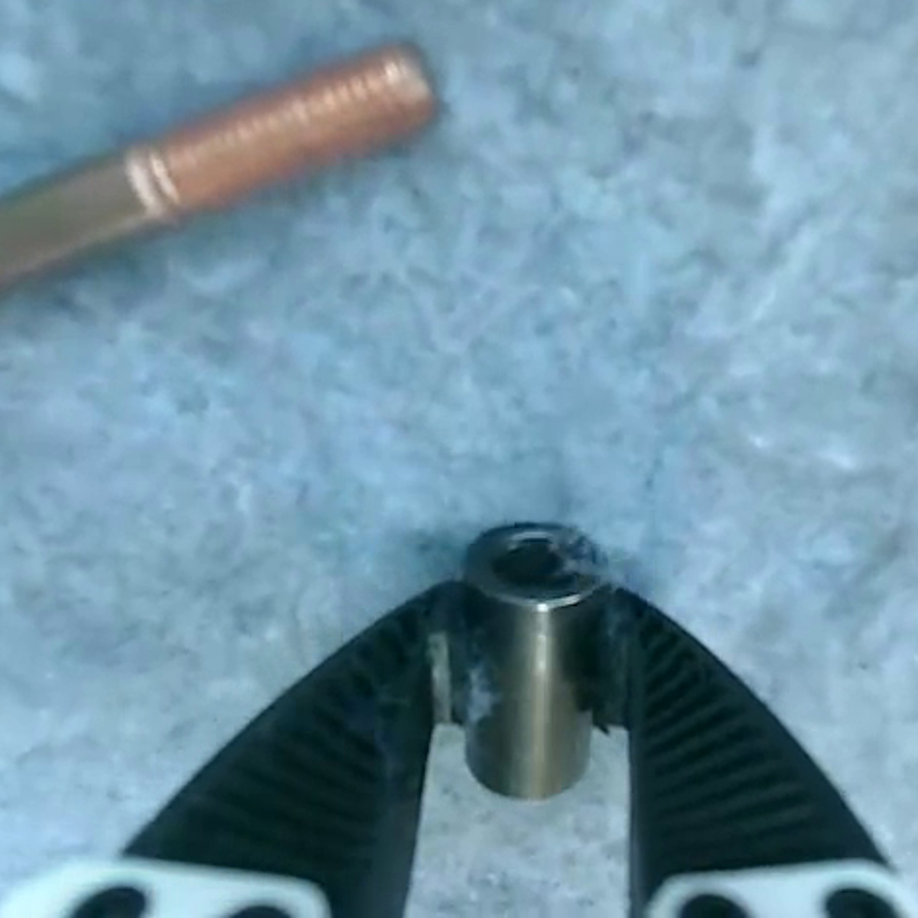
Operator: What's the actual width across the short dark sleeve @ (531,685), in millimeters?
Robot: 22 millimeters
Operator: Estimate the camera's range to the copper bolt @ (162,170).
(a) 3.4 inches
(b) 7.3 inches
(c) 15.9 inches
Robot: a
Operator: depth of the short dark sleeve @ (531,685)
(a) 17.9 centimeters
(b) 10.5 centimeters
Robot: b
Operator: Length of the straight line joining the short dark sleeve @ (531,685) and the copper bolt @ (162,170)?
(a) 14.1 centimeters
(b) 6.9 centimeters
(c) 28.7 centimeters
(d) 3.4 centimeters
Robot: b
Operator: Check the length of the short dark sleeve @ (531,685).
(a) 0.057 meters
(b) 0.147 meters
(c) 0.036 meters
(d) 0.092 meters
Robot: c
